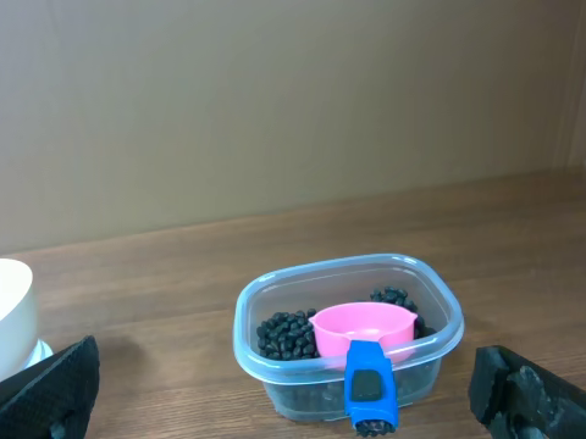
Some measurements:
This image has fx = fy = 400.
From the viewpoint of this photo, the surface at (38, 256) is 59.5 cm away.
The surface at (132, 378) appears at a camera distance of 35.0 cm.
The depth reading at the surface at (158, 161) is 58.8 cm.
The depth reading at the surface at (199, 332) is 39.5 cm.
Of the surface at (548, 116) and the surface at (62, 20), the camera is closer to the surface at (62, 20).
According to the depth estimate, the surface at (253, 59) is 54.1 cm from the camera.
